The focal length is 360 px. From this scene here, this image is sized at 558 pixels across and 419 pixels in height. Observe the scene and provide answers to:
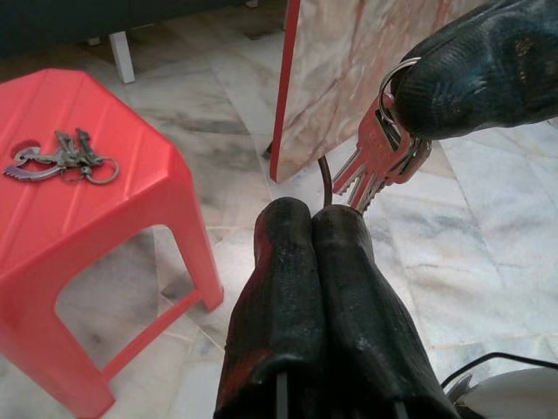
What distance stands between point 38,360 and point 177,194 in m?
0.245

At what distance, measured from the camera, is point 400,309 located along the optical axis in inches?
2.42

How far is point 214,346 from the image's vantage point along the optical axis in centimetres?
71.9

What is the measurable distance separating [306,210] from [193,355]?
69.6 cm

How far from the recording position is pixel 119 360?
57.9 cm

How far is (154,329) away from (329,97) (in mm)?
503

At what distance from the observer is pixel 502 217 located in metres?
1.055

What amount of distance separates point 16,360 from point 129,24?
2.700 feet

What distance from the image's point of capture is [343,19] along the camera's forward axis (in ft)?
1.653

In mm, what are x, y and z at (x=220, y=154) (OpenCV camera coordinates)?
(-166, -163, 998)

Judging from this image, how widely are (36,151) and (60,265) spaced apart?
0.469ft

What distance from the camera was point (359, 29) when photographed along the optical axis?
0.549 metres

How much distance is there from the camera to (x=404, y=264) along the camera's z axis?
90.3cm

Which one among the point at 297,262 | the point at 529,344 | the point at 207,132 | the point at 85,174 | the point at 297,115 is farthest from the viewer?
the point at 207,132

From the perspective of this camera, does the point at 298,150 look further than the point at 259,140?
No

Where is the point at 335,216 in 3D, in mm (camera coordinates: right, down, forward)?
(14, 1, 88)

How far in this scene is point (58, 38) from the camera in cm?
83.0

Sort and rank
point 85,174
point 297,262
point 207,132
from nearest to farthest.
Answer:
point 297,262, point 85,174, point 207,132

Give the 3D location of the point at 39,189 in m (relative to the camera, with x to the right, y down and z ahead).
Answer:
(-0.246, -0.023, 0.362)

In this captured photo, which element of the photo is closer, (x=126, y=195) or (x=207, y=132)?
(x=126, y=195)

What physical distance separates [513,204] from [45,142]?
1217 millimetres

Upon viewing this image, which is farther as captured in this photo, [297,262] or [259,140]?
[259,140]

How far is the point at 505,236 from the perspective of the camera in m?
1.013
